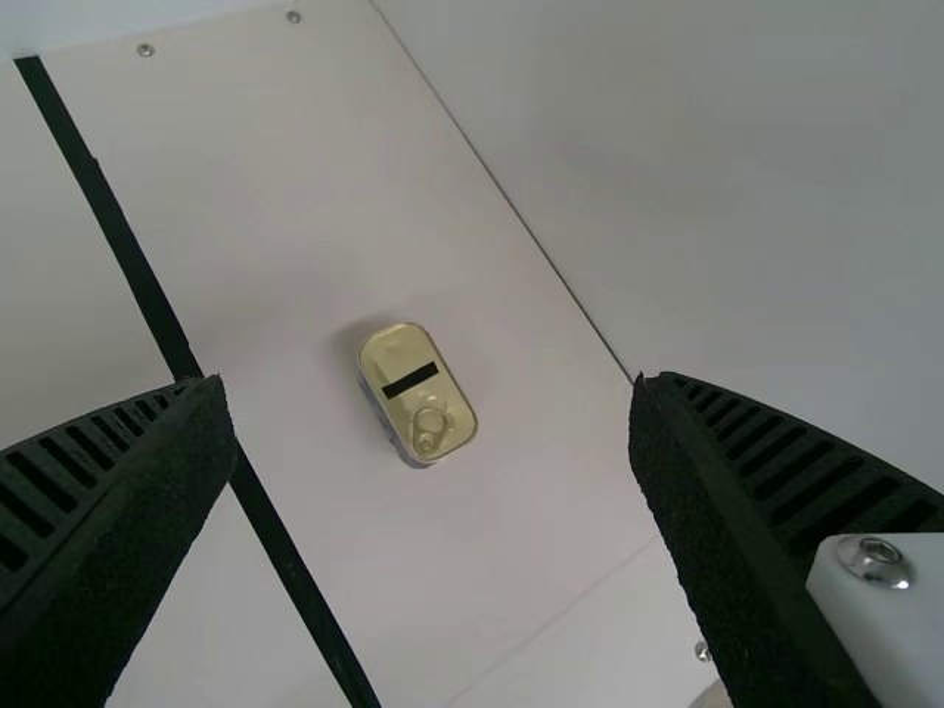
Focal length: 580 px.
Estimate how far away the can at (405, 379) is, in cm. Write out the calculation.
Actual size ≈ 10.1 cm
Edge pixels: (378, 331), (448, 454)
Size in the image = √((448 − 378)² + (454 − 331)²) = 142 px
Depth = focal length × actual size / size in the image = 580 × 10.1 / 142 = 41.3 cm
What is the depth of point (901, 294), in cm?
29.4
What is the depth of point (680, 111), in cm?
35.4
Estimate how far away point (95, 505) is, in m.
0.08
